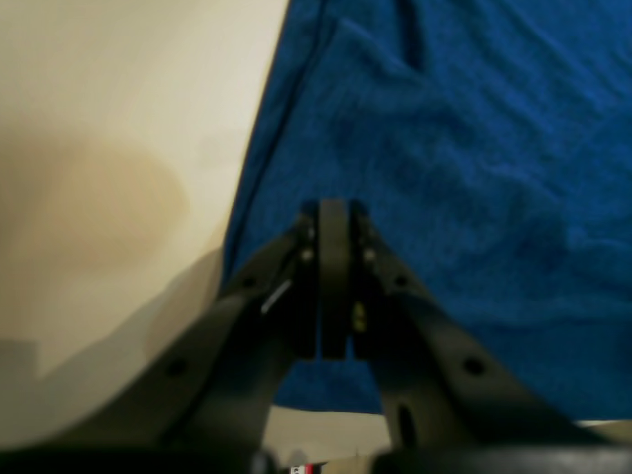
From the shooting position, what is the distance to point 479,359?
6.3 centimetres

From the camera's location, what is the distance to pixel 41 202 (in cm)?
13.7

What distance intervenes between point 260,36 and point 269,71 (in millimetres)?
14

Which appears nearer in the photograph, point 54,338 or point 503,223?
point 54,338

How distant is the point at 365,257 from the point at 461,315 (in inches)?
4.51

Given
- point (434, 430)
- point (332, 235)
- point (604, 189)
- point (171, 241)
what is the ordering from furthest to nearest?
point (604, 189), point (171, 241), point (332, 235), point (434, 430)

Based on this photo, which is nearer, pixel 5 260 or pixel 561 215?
pixel 5 260

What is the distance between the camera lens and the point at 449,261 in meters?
0.18

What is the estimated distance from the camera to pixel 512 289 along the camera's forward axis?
19.3 centimetres

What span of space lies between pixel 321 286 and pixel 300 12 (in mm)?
127

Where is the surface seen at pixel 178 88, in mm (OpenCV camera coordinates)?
(-53, -57, 148)

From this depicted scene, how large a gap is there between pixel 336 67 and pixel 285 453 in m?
0.17

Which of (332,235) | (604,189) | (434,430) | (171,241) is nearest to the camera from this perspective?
(434,430)

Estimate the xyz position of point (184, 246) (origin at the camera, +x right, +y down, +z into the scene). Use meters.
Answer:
(-0.052, 0.004, 0.150)

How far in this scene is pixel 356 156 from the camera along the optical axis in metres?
0.17

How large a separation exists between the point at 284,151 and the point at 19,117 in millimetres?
93

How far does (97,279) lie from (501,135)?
19.8 centimetres

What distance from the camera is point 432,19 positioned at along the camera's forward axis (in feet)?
0.60

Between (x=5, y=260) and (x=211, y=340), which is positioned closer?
(x=211, y=340)

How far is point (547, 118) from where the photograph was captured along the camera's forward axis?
20.4 centimetres

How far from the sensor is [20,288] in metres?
0.14

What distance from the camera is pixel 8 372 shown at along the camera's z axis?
0.14m

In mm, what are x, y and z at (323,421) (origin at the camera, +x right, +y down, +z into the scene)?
(4, 82, 165)
